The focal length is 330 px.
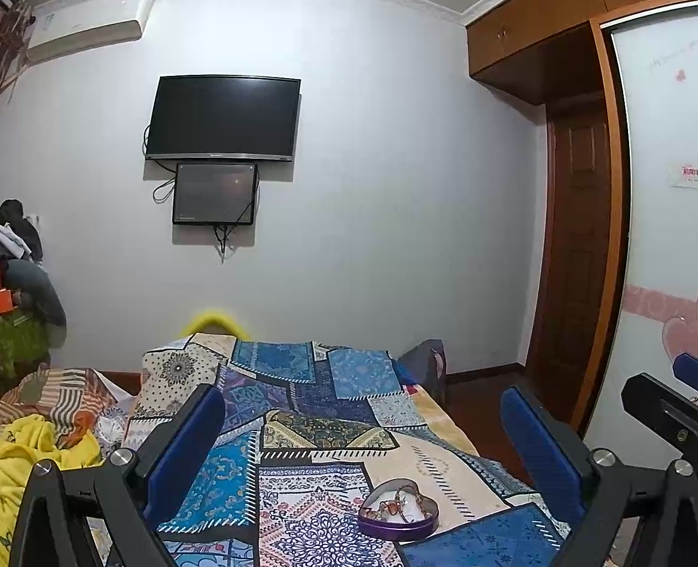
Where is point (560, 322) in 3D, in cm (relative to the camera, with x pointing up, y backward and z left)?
(-25.2, -185.1, -139.1)

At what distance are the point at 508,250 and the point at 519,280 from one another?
0.253 meters

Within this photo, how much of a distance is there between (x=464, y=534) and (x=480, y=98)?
224.5 cm

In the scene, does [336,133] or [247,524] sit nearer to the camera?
[247,524]

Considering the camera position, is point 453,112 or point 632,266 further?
point 453,112

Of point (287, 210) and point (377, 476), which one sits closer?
point (377, 476)

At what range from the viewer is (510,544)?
0.265m

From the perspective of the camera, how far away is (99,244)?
4.277 ft

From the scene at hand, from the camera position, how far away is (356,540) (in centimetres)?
31.9

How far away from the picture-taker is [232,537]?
0.279 m

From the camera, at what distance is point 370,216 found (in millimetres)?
1705

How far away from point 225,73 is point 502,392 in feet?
8.266

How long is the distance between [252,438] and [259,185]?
1.280 m

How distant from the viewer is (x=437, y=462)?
47.1 cm

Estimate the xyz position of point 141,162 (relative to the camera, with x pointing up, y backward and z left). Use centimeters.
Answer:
(59.4, -131.3, 101.8)

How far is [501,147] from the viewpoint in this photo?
1.890 meters

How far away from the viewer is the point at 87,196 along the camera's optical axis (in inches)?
48.84
